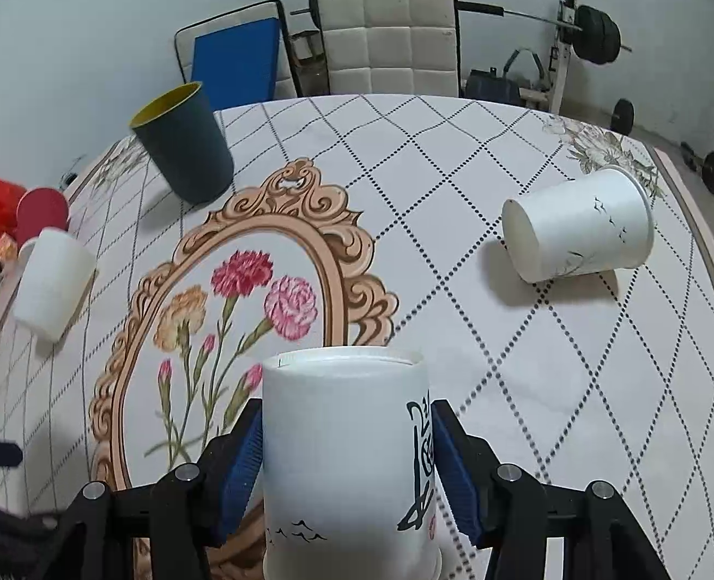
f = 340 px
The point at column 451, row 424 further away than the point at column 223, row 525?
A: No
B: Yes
B: Yes
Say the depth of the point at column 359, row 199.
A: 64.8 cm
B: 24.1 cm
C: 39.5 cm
B: 24.1 cm
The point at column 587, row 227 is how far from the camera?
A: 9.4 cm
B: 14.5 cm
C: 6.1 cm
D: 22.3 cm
B: 14.5 cm
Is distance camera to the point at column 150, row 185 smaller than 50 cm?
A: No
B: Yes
B: Yes
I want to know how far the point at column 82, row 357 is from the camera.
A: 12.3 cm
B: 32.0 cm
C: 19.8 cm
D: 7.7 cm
C: 19.8 cm
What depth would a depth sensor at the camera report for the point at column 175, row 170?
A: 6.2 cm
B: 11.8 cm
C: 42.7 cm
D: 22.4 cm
D: 22.4 cm
